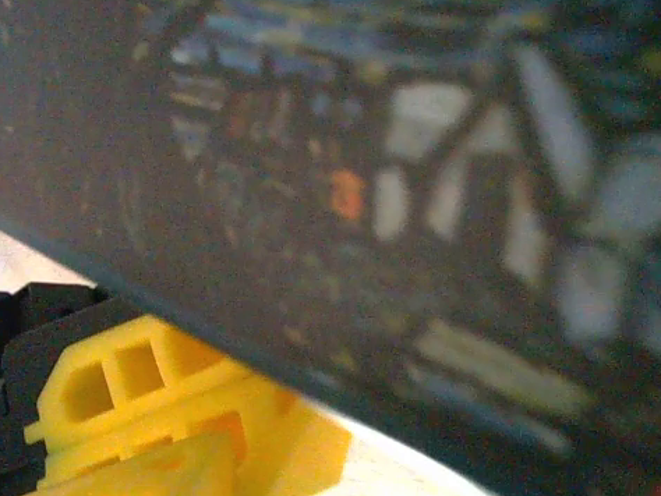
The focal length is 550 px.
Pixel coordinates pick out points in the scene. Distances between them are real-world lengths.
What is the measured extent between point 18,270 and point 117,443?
1.200 ft

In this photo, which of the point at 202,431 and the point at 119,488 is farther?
the point at 202,431

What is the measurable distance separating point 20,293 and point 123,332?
6.1 centimetres

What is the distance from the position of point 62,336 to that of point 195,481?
0.181 feet

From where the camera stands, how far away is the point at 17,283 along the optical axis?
0.430 metres

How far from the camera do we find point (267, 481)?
96mm

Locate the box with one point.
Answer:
[460, 167]

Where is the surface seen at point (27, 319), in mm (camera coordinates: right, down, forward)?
(-83, 20, 150)

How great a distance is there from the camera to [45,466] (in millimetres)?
114

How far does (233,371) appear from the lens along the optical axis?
0.337ft

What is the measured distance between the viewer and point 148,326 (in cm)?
10.9

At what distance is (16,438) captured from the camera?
0.110 metres

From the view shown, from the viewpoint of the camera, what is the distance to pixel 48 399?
0.355 feet

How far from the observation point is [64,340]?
0.371 ft

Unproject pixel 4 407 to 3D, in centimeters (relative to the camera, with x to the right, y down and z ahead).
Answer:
(-6.6, 3.2, 11.1)

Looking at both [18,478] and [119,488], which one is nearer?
[119,488]
